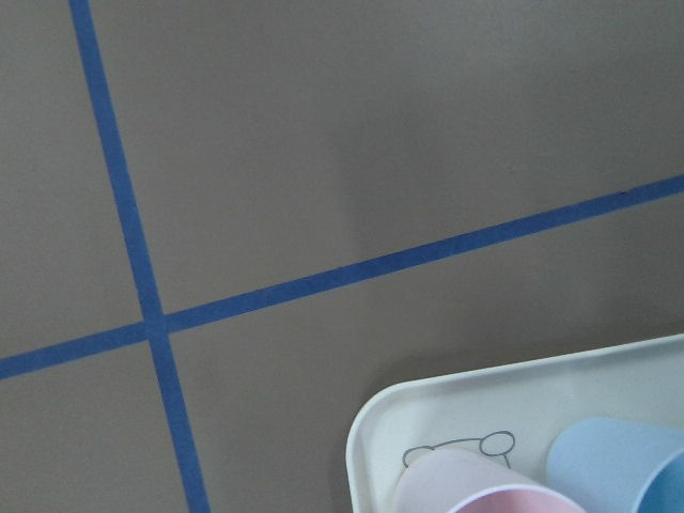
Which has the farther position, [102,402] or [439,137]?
[439,137]

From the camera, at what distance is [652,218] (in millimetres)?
282

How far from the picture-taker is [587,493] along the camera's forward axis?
0.22 m

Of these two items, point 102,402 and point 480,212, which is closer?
point 102,402

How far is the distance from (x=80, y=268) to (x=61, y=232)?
2.1 cm

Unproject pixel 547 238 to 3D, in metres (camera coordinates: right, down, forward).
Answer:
(0.113, -0.011, 0.275)

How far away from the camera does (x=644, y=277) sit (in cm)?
27.8

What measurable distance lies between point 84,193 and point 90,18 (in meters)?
0.10

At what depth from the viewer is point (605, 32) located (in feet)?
0.95

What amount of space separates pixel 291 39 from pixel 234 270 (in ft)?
0.43

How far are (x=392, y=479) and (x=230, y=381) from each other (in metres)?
0.10

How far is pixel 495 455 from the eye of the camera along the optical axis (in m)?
0.26

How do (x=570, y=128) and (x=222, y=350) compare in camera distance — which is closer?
(x=222, y=350)

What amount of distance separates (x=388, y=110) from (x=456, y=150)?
44 millimetres

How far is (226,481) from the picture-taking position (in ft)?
0.81

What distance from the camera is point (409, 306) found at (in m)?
0.26

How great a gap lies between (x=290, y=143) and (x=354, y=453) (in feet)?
0.53

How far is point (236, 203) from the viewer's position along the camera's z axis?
261 mm

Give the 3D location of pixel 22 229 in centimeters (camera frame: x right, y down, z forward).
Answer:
(-16.1, -1.5, 25.0)

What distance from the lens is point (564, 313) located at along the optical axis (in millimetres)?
272

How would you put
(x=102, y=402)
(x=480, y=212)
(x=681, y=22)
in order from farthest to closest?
(x=681, y=22)
(x=480, y=212)
(x=102, y=402)

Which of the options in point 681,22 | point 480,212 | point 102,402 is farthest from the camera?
point 681,22

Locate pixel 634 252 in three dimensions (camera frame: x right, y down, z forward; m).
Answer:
(0.164, -0.004, 0.279)
